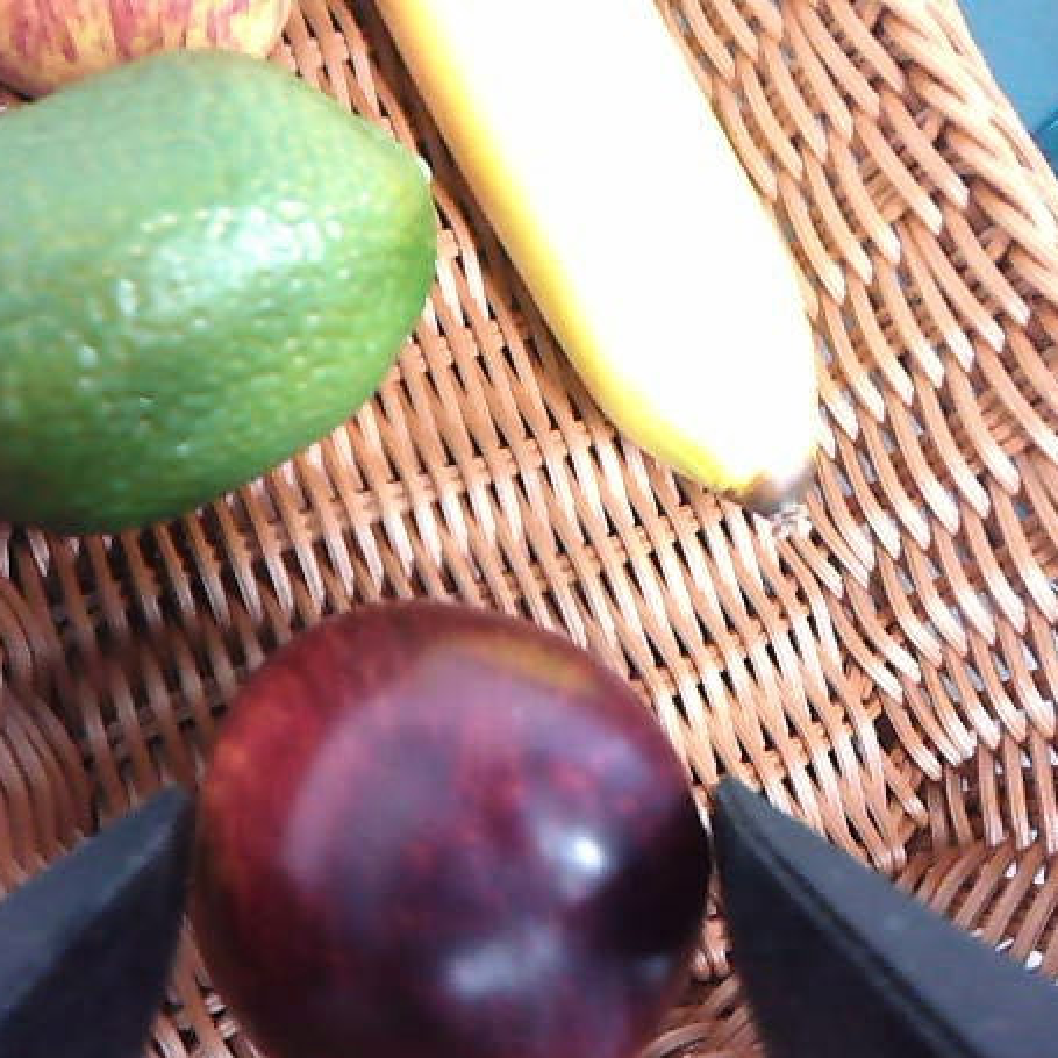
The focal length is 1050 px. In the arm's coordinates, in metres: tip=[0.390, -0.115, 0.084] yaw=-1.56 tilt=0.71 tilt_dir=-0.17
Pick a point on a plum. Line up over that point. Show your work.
Plum: at (449, 849)
Where the gripper would land: (463, 813)
Error right in the picture ≈ -0.003 m
Error up in the picture ≈ -0.005 m
Picture right, in the arm's axes = (cos(yaw), sin(yaw)) = (cos(-1.56), sin(-1.56)) = (0.011, -1.000)
Picture up, in the arm's axes = (-sin(yaw), cos(yaw)) = (1.000, 0.011)
Move = error right * picture right + error up * picture up = -0.003 * (0.011, -1.000) + (-0.005) * (1.000, 0.011) = (-0.005, 0.003) m
Goal = tip + move = (0.390, -0.115) + (-0.005, 0.003) = (0.385, -0.112) m
Length of the move = sqrt((-0.005)^2 + 0.003^2) = 0.006 m
Already lined up (within 0.02 m)? 0.006 < 0.02, so yes
